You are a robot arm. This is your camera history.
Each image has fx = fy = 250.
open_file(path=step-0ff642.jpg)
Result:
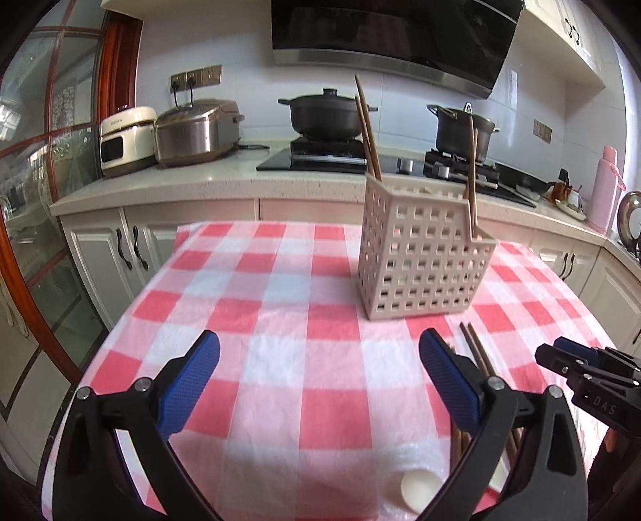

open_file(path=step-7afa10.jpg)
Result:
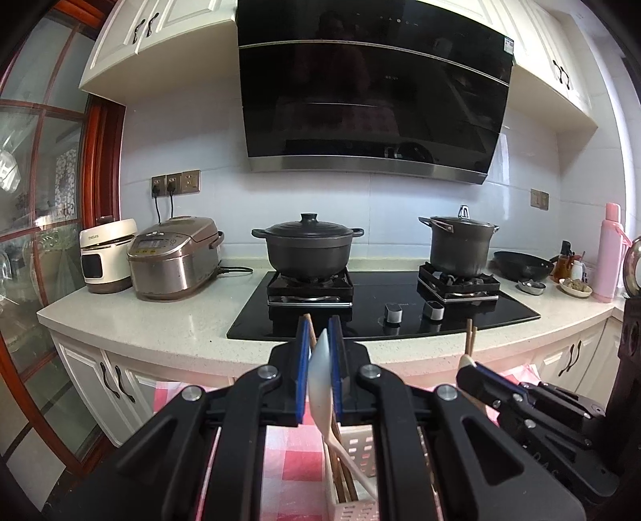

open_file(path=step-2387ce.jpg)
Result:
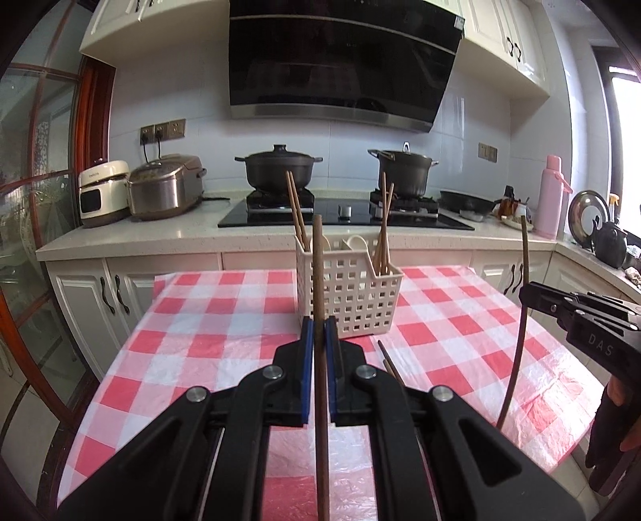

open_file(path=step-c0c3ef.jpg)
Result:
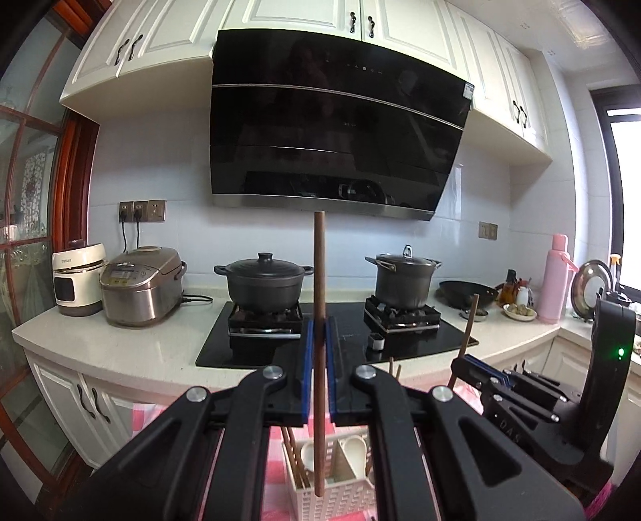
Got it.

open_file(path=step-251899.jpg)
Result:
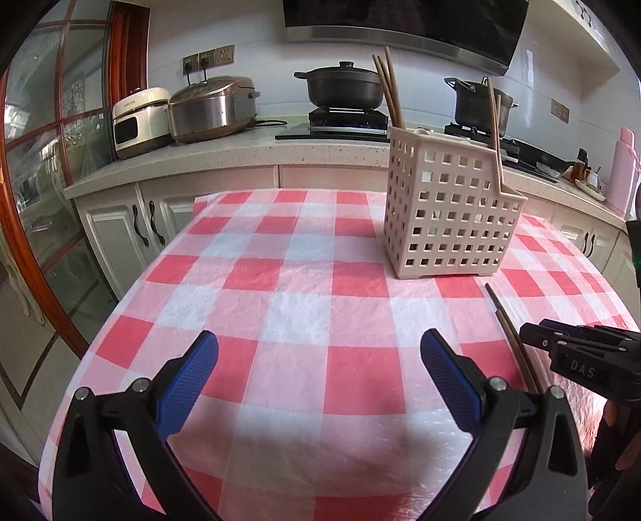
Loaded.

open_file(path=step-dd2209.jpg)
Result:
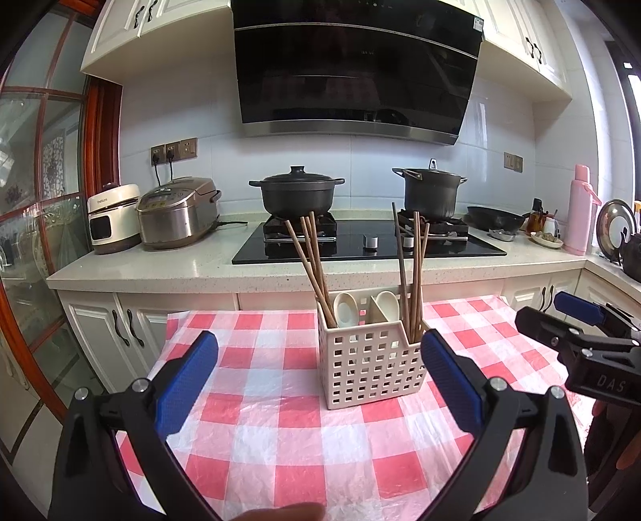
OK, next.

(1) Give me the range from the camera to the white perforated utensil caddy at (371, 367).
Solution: Roughly 27.6 cm
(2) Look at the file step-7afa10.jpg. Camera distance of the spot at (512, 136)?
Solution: Roughly 82.4 cm
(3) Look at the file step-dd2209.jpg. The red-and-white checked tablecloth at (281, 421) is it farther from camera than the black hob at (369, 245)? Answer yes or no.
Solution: No
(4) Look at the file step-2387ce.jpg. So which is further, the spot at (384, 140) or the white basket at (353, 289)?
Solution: The spot at (384, 140)
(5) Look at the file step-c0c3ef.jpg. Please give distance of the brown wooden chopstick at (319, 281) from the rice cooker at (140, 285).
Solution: Roughly 66.9 cm
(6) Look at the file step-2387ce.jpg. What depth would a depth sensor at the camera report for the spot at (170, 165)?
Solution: Roughly 67.1 cm
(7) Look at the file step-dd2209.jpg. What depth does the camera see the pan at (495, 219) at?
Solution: Roughly 86.5 cm
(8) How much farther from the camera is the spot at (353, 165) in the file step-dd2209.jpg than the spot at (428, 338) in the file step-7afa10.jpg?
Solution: 55.3 cm
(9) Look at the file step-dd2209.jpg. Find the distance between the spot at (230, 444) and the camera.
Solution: Roughly 23.7 cm
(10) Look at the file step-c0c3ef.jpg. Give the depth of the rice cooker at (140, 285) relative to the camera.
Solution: Roughly 56.6 cm
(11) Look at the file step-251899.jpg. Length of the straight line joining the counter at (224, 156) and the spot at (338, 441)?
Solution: Roughly 49.0 cm
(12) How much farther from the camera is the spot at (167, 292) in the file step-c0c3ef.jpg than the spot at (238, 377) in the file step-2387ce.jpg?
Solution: 39.3 cm
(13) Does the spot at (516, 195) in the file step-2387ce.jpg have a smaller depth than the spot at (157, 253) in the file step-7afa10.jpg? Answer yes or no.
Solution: No
